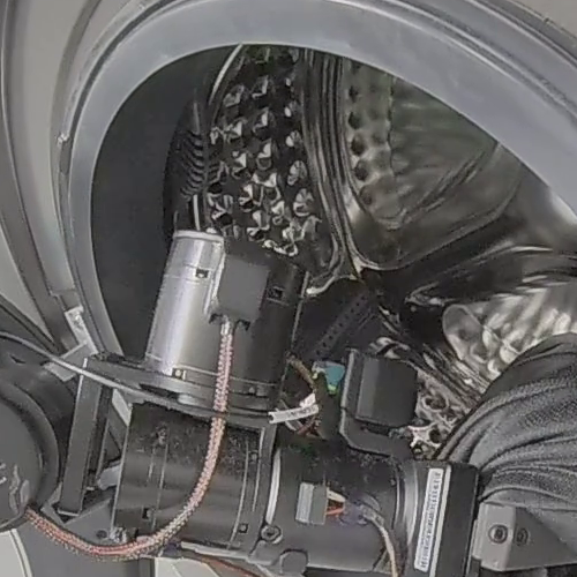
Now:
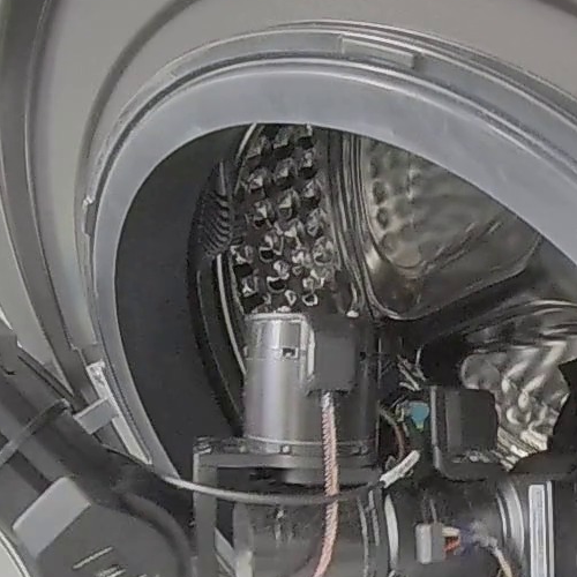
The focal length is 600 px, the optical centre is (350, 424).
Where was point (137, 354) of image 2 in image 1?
[115, 299]
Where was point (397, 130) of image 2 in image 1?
[353, 43]
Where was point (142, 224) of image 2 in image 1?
[116, 163]
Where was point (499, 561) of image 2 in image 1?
moved
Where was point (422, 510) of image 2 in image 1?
moved
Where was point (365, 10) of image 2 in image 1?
out of view
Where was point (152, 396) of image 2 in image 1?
[130, 337]
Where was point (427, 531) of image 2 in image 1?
moved
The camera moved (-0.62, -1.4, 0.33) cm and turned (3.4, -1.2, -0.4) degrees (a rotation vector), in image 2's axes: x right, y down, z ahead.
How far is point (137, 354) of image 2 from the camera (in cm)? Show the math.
In image 1: (115, 299)
Lens distortion: too large to triangulate
Depth ≈ 29.4 cm
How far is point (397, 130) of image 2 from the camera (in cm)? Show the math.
In image 1: (353, 43)
Lens distortion: too large to triangulate
Depth ≈ 12.0 cm
